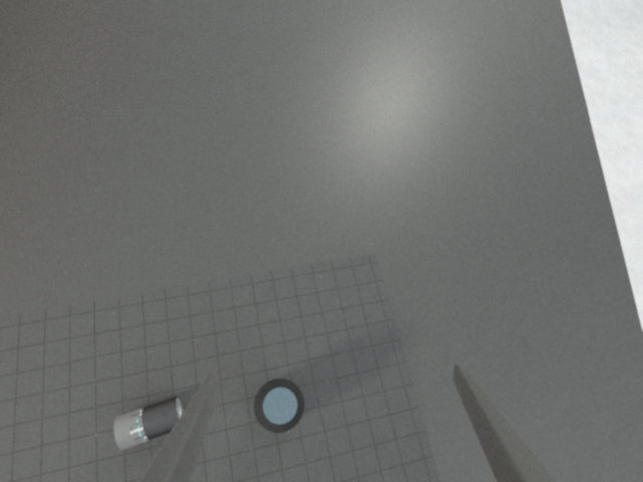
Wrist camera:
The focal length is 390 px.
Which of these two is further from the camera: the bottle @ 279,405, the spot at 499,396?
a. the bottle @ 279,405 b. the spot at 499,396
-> b
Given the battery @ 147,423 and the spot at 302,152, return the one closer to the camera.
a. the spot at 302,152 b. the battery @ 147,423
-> b
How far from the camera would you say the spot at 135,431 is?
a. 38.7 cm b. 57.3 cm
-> a
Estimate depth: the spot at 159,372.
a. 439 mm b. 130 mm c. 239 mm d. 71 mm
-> a
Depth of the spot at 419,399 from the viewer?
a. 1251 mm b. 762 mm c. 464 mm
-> c
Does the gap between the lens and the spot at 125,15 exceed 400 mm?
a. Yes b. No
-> a
